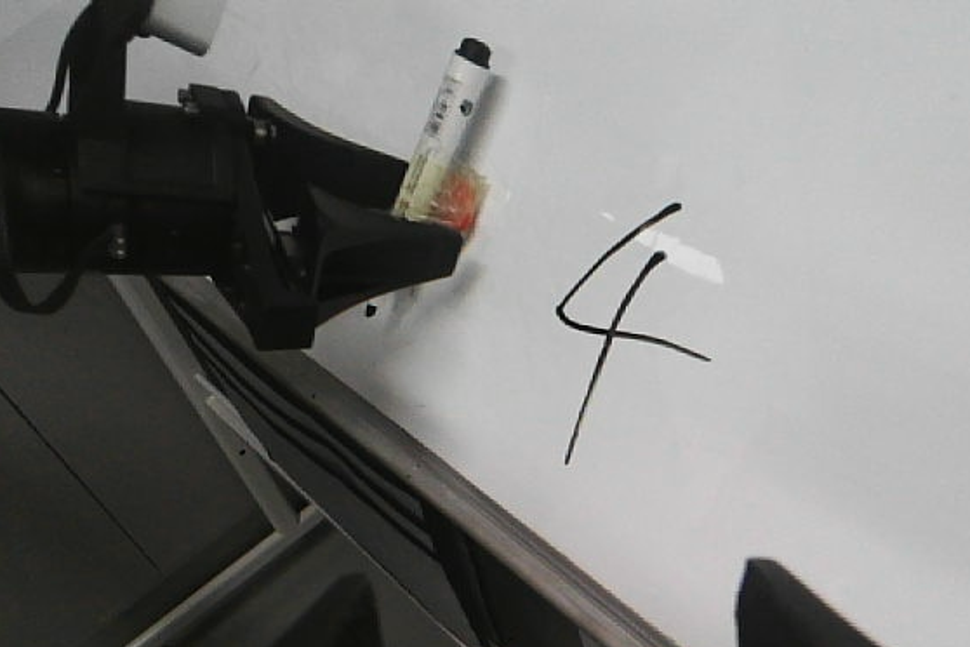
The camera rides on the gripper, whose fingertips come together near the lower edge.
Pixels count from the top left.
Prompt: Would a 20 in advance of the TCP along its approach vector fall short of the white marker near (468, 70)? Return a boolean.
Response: false

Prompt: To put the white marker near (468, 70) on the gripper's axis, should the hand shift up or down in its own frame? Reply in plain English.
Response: To aim directly at the white marker near (468, 70), the end effector must shift, in its own frame, up.

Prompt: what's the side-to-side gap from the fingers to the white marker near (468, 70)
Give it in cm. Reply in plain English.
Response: The left/right gap between the gripper fingers and the white marker near (468, 70) measures 3.3 cm to the left.

